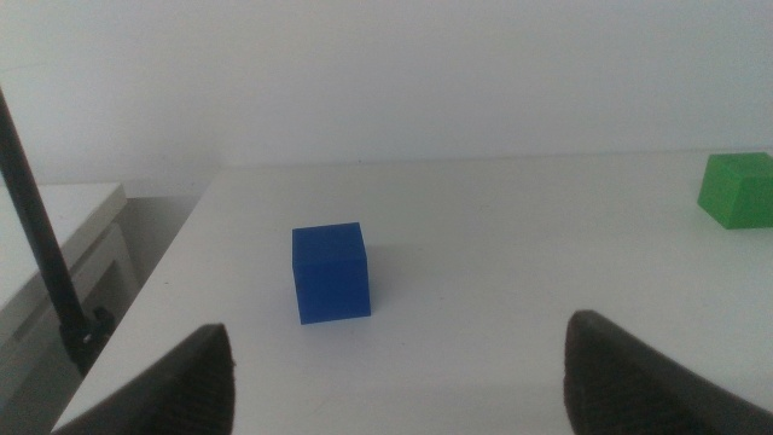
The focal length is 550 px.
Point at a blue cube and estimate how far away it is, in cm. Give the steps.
Location: (329, 273)
Edges: (325, 226), (335, 319)
Apparent span = √((335 − 325)² + (319 − 226)²) = 94 px
Real span ≈ 6.7 cm
Depth = focal length × real span / apparent span = 550 × 6.7 / 94 = 39.2 cm
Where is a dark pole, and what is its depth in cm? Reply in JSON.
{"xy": [42, 231], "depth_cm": 43.3}
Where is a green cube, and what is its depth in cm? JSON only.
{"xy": [737, 190], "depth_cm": 45.6}
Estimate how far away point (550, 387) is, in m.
0.320
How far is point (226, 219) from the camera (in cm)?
53.8
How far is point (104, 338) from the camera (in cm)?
48.2
